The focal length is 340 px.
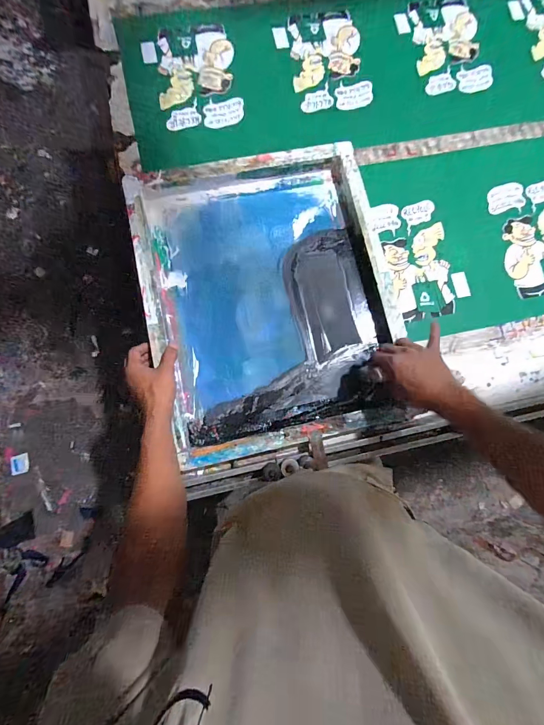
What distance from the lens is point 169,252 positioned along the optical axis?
0.660 m

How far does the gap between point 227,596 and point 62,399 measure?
1272mm

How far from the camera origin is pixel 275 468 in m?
0.571

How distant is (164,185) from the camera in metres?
0.647

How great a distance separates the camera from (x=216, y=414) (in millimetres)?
622

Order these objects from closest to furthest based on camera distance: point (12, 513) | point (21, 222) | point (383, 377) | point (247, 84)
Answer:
point (383, 377) → point (247, 84) → point (12, 513) → point (21, 222)

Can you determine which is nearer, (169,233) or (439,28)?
(169,233)

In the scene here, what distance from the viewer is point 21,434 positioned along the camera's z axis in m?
1.259

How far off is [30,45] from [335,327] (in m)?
2.058

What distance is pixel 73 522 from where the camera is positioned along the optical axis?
125.1 centimetres

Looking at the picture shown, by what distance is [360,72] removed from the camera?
29.46 inches

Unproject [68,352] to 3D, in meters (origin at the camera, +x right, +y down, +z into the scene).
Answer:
(-0.823, -0.042, 1.372)

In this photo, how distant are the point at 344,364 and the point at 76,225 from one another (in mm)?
1527

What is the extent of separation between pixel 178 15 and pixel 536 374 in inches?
42.46

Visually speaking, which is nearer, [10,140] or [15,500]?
[15,500]

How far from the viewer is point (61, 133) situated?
153.0 centimetres

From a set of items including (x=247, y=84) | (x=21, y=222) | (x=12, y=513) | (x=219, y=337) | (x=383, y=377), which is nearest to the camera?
(x=383, y=377)

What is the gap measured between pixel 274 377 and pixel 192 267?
26.8cm

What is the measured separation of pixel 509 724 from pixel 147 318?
60.7cm

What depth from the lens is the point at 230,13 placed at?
0.755 m

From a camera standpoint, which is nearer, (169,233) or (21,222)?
(169,233)

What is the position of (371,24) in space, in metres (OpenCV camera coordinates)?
(0.223, -0.762, 0.763)

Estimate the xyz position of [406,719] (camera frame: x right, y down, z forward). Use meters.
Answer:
(0.068, 0.180, 0.171)
